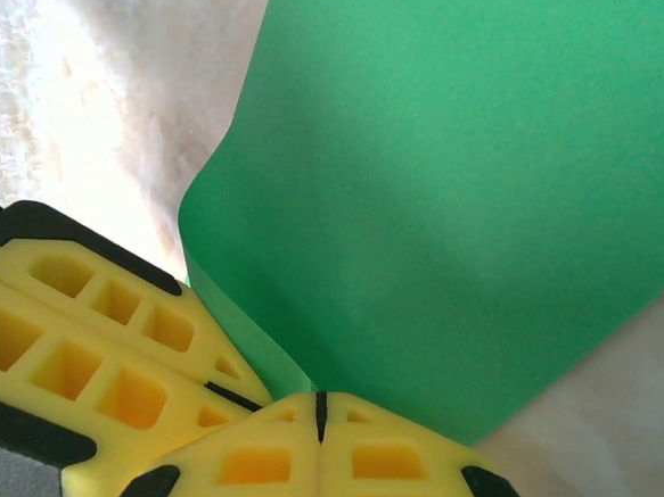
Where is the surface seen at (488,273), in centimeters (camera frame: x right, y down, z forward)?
(2.7, 0.4, 7.8)

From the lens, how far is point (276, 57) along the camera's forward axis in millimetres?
104

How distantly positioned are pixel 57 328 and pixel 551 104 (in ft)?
0.29

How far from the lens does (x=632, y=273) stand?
0.06 m

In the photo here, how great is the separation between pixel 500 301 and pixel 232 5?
0.10 metres

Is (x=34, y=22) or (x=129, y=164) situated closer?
(x=129, y=164)

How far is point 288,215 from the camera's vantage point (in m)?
0.11

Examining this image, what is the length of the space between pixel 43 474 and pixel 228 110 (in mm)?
92

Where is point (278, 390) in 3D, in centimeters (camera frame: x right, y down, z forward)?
(-1.2, 3.3, 10.4)

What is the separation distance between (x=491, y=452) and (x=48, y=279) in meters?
0.09

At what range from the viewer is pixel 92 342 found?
0.260 ft

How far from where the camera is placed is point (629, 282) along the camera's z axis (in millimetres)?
63

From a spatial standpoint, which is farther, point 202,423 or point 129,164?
point 129,164

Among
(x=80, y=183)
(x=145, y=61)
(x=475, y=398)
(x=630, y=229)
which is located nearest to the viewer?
(x=630, y=229)

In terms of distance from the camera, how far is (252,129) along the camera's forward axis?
4.54 inches

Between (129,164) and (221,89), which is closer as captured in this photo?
(221,89)

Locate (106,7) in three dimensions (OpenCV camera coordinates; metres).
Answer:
(-0.084, -0.090, 0.162)

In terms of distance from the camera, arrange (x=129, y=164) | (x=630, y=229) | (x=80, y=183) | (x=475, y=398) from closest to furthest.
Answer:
(x=630, y=229)
(x=475, y=398)
(x=129, y=164)
(x=80, y=183)

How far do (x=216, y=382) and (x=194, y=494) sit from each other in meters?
0.03

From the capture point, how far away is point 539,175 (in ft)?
0.23

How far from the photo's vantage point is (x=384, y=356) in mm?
97

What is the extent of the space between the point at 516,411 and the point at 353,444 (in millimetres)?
30

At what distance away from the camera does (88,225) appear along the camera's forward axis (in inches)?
8.66
